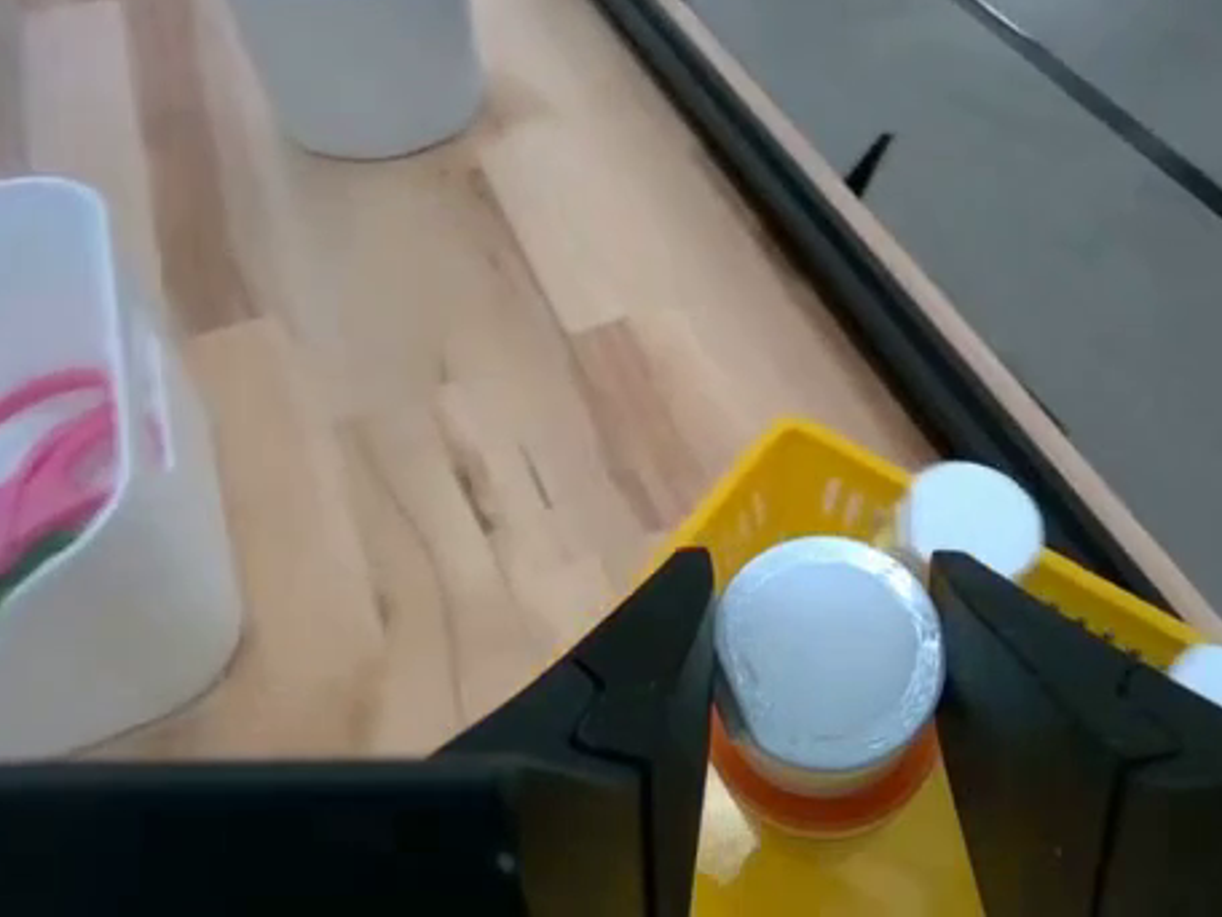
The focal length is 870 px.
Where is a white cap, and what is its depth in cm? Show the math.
Pixel: (968, 513)
Edges: (897, 506), (1040, 527)
Span in pixels = √((1040 - 897)² + (527 - 506)²) = 145 px
Physical span ≈ 2.6 cm
Depth = focal length · physical span / span in pixels = 870 · 2.6 / 145 = 15.6 cm
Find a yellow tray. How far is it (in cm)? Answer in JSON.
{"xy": [807, 486], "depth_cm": 23.9}
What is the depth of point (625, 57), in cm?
44.0
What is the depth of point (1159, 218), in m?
1.717
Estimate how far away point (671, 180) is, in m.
0.383
